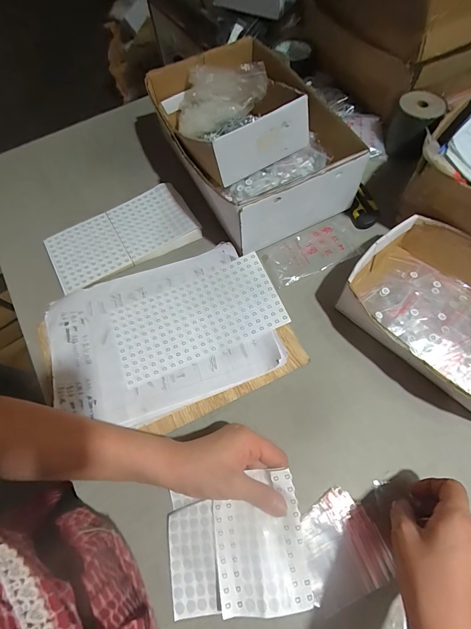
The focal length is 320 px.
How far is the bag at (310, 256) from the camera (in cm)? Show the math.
Edges: (267, 272), (356, 230)
True span ≈ 15.3 cm
Span in pixels = √((356 − 267)² + (272 − 230)²) = 98 px
Depth = focal length × true span ÷ span in pixels = 320 × 15.3 ÷ 98 = 50.0 cm
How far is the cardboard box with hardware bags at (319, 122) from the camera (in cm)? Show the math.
Edges: (204, 52), (314, 225)
True span ≈ 33.9 cm
Span in pixels = √((314 − 204)² + (225 − 52)²) = 205 px
Depth = focal length × true span ÷ span in pixels = 320 × 33.9 ÷ 205 = 52.9 cm
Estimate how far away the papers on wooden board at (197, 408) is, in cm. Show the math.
Edges: (42, 360), (308, 360)
True span ≈ 36.8 cm
Span in pixels = 308 − 42 = 266 px
Depth = focal length × true span ÷ span in pixels = 320 × 36.8 ÷ 266 = 44.3 cm
